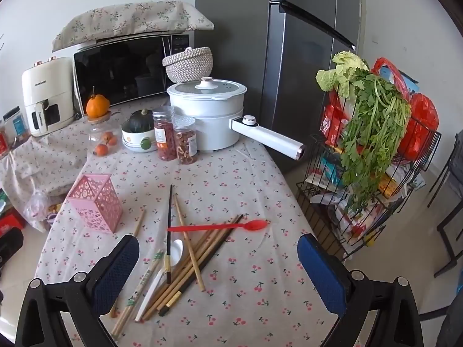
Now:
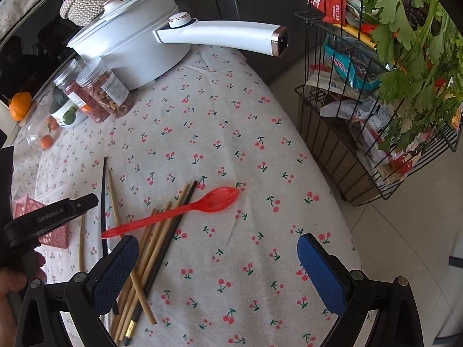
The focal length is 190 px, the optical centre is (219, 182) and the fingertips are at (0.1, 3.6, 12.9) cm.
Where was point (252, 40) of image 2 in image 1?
[285, 147]
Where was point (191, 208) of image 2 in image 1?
[239, 226]
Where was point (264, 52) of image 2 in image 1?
[291, 156]
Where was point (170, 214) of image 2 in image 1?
[225, 226]
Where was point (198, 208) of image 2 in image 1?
[243, 227]
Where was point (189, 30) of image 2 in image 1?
[253, 130]
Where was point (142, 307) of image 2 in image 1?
[197, 277]
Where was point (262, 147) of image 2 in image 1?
[279, 206]
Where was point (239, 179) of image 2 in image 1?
[267, 218]
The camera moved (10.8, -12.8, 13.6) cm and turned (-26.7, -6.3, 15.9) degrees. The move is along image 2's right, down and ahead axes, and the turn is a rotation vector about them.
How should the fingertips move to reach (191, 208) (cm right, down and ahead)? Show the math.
Same point in image 1: (239, 226)
Lens distortion: small
Corrected for the turn = (239, 226) rotated by (26.7, 6.3, -15.9) degrees = (260, 126)
Disparity in y = 126 - 208 = -82 px
Pixels from centre = 126 - 182 = -56 px
Depth = (focal length * move down - pixels from centre * move ahead) / disparity = (190 * (-12.8) - (-56) * 13.6) / (-82) = (-2432 - (-761.6)) / (-82) = -1670.4 / (-82) = 20.4 cm
Right of the camera = (x - centre x) * depth / focal length = (191 - 219) * 20.4 / 190 = -3.0 cm
Down from the camera = (y - centre y) * depth / focal length = (208 - 182) * 20.4 / 190 = 2.8 cm
From the fingertips = (right, down, depth) - fingertips = (-3.0, 2.8, 20.4) - (0.1, 3.6, 12.9) = (-3.1, -0.8, 7.5) cm
Between the fingers? no
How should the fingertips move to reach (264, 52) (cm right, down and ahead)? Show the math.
Same point in image 1: (291, 156)
Lens distortion: noticeable, but triangulation still works here
Corrected for the turn = (291, 156) rotated by (26.7, 6.3, -15.9) degrees = (309, 17)
Disparity in x = 309 - 264 = 45 px
Pixels from centre = 309 - 219 = 90 px
Depth = (focal length * move right - pixels from centre * move ahead) / disparity = (190 * 10.8 - 90 * 13.6) / 45 = (2052 - 1224) / 45 = 828 / 45 = 18.4 cm
Right of the camera ~ 5.3 cm
Down from the camera ~ -15.6 cm
From the fingertips = (right, down, depth) - fingertips = (5.3, -15.6, 18.4) - (0.1, 3.6, 12.9) = (5.2, -19.2, 5.5) cm
Between the fingers? no
